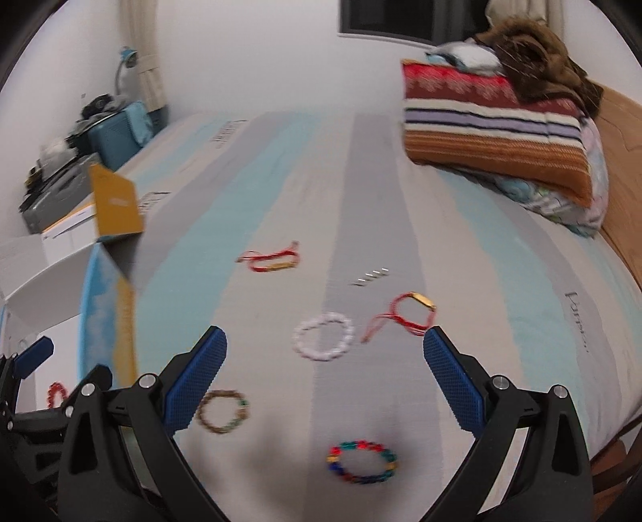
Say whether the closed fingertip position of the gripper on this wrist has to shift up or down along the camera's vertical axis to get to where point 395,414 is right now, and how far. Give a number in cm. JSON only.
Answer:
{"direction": "down", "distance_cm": 13.2}

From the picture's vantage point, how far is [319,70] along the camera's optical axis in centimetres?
87.8

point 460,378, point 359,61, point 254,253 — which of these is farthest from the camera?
point 359,61

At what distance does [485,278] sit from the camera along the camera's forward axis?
0.364m

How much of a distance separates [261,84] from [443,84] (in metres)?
0.825

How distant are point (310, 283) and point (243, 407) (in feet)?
0.635

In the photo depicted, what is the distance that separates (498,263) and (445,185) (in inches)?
12.34

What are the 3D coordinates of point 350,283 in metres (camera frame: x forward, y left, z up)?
(0.356, -0.033, -0.032)

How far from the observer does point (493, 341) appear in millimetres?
281

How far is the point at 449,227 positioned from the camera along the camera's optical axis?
47.2 centimetres

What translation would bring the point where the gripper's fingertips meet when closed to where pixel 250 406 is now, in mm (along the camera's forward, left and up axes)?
(100, 86, -124)

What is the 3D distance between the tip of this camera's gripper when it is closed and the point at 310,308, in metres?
0.198

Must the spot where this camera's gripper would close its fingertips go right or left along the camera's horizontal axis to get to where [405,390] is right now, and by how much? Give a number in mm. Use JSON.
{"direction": "right", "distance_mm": 88}

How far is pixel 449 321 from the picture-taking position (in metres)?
0.310

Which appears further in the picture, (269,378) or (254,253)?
(254,253)

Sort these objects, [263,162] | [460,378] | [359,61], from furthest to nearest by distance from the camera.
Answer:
[359,61] > [263,162] > [460,378]

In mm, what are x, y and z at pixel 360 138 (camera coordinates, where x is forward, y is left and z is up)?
(806, -119, 442)

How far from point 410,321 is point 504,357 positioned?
0.511 ft

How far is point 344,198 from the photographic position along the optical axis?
0.534m

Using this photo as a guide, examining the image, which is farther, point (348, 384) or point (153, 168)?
point (153, 168)

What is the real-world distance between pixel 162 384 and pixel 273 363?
0.725ft

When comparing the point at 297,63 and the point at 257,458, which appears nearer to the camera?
the point at 257,458

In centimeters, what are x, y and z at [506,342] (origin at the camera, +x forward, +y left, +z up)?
(27.6, -26.0, -11.8)

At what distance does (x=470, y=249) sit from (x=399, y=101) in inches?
34.83

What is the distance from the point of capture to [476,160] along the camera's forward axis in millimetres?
598

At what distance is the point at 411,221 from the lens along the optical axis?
0.482 metres

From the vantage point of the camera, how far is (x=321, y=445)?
20.4 cm
